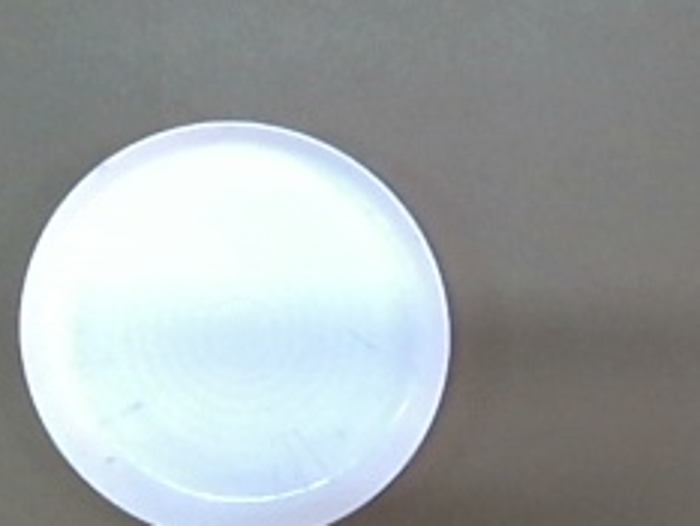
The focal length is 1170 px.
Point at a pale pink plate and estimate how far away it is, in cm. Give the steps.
Location: (235, 335)
Edges: (19, 332), (452, 332)
Size in the image = 452 − 19 = 433 px
Real size ≈ 18.6 cm
Distance from the camera = focal length × real size ÷ size in the image = 1170 × 18.6 ÷ 433 = 50.3 cm
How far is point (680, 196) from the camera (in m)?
0.509
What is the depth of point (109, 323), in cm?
50.8
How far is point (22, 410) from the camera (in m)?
0.521
